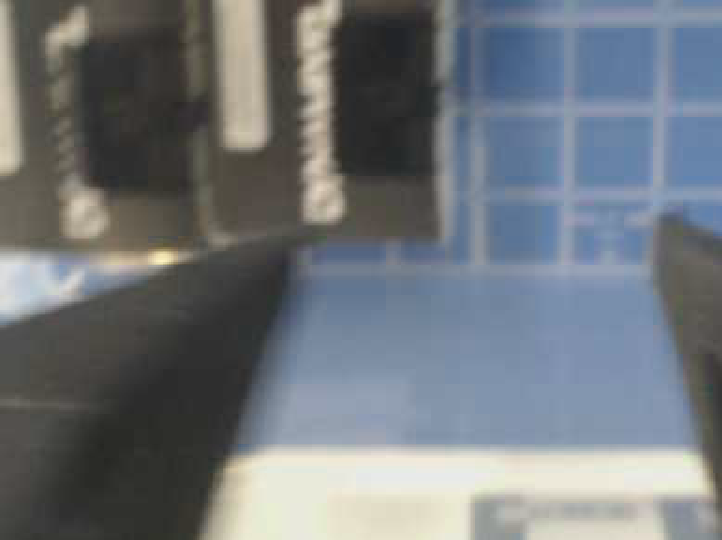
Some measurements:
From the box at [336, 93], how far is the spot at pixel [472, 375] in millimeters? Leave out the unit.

108

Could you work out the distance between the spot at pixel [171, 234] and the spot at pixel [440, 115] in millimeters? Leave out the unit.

62

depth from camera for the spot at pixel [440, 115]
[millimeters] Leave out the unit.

239

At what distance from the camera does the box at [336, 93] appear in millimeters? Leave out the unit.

238

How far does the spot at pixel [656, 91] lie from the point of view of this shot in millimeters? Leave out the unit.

284

